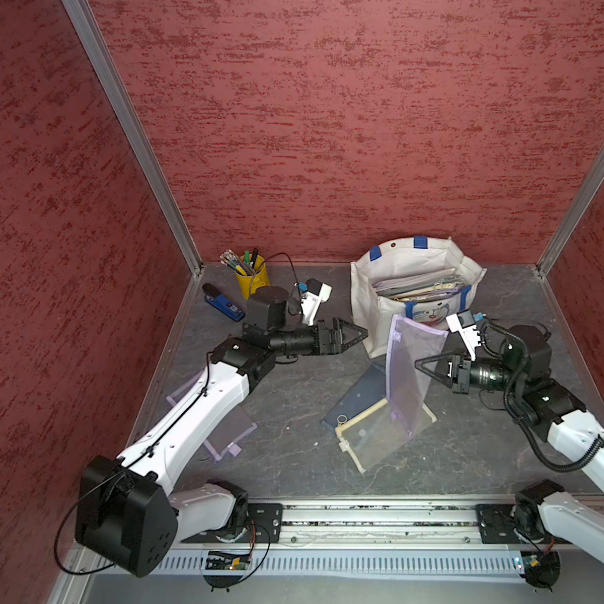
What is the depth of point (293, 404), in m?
0.921
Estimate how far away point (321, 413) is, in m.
0.907
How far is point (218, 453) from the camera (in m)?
0.833
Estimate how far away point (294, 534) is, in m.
0.744
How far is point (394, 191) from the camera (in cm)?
103.6
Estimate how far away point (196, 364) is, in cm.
99.4
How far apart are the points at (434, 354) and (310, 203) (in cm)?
61.1
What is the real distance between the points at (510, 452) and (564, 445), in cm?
35.8
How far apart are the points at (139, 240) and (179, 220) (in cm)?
19.3
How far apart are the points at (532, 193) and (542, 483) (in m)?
0.765
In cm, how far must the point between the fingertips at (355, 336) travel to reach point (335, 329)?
10.1
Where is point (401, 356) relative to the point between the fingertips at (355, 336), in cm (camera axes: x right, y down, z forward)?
9.4, 4.0, 0.1
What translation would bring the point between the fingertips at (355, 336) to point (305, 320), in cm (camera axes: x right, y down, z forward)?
-9.4, -3.4, -4.8
